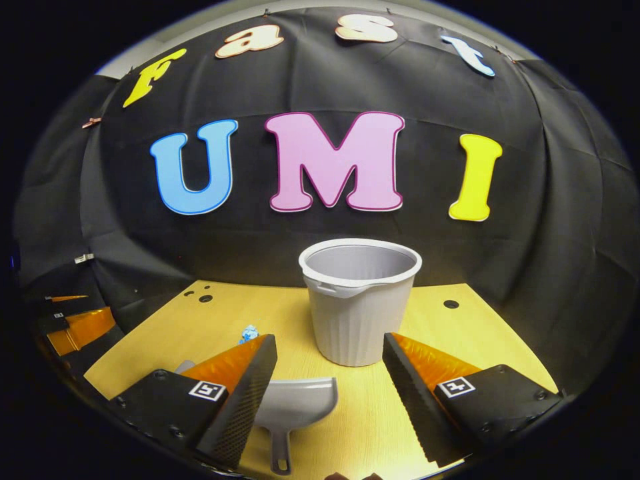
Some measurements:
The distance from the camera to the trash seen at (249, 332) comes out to eighteen inches.
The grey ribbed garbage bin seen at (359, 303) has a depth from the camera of eleven inches.
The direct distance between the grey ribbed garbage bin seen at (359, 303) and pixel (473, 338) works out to fourteen inches.
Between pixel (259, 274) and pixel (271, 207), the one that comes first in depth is pixel (271, 207).
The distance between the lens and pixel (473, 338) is fourteen inches.
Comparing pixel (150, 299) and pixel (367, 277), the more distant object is pixel (150, 299).
